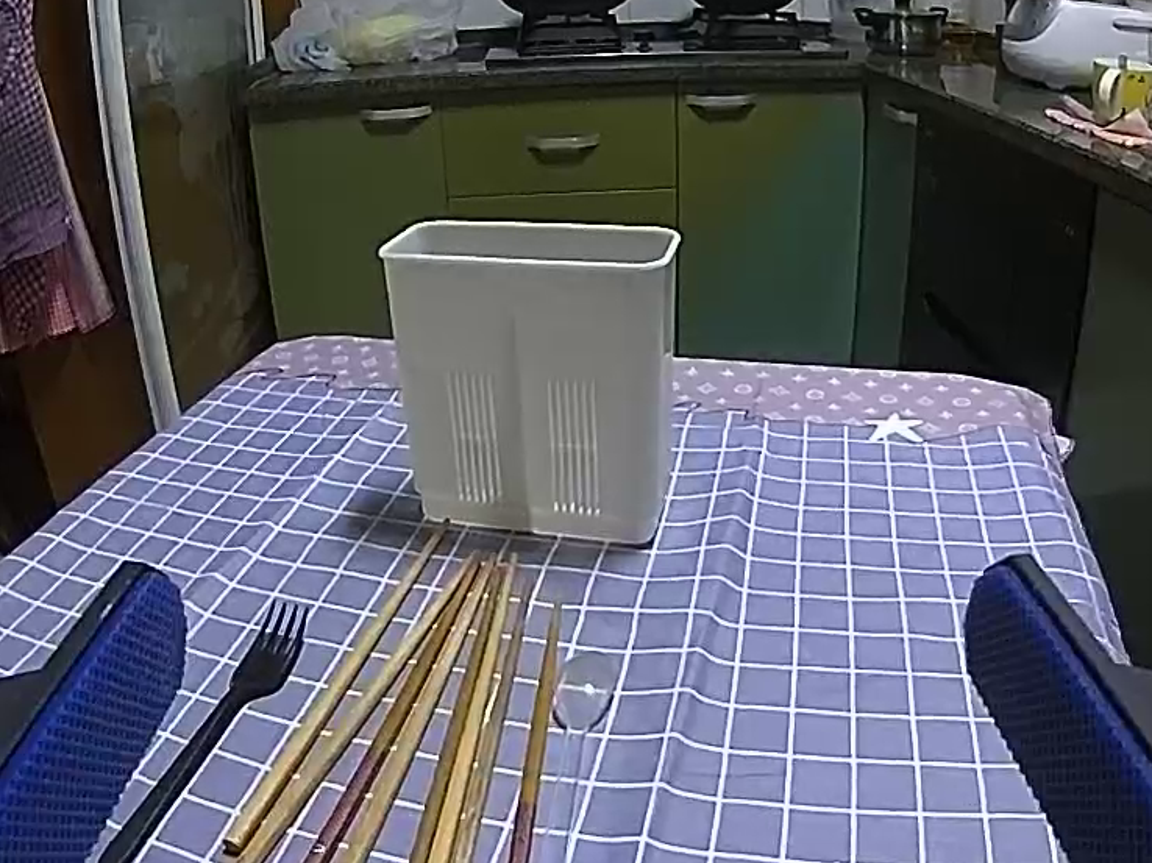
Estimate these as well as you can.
[request] Guess how far the white slotted plastic utensil caddy is from the lens.
[reply] Approximately 464 mm
[request] The white slotted plastic utensil caddy: how wide?
[reply] Approximately 139 mm
[request] how far away is the black fork from the camera in this shot
[reply] Approximately 407 mm
